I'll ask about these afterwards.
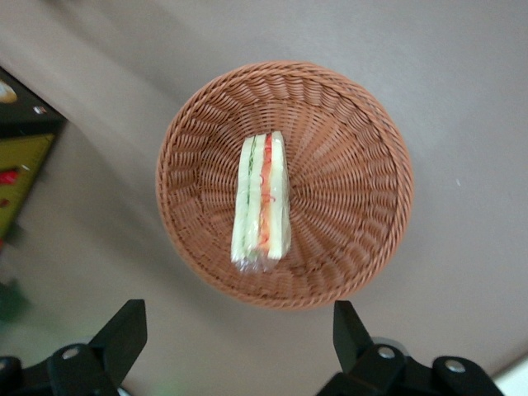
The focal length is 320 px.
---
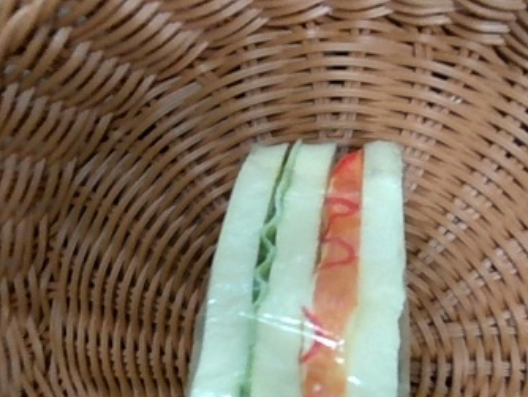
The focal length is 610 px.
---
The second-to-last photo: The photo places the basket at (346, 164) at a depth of 15.0 in.
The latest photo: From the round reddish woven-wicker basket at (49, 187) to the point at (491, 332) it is 6.2 in.
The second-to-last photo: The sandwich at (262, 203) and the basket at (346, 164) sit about 4.9 in from each other.
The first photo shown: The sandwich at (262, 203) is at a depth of 12.8 in.
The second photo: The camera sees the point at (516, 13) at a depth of 7.0 in.
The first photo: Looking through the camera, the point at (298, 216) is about 16.0 in away.
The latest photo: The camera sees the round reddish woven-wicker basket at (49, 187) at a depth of 8.3 in.
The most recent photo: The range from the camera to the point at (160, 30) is 7.4 in.
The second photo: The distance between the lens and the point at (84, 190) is 8.6 in.
